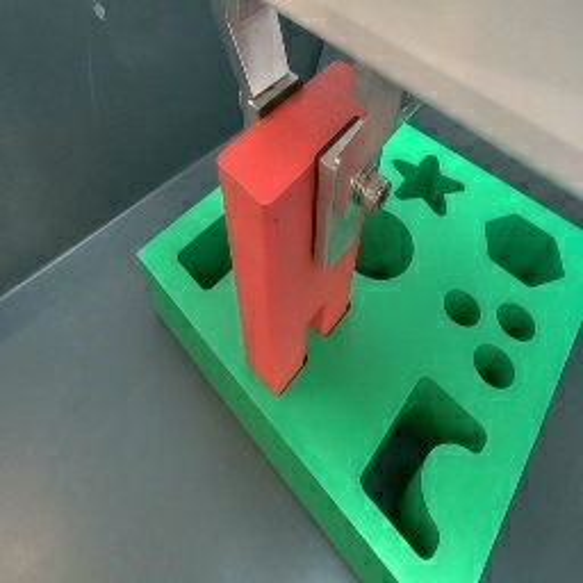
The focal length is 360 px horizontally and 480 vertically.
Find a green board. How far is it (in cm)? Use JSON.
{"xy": [408, 431], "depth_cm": 22.8}
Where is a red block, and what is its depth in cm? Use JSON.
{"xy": [267, 176], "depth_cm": 11.0}
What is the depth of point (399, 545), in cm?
15.6
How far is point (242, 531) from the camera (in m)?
0.203
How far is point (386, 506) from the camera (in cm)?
20.9
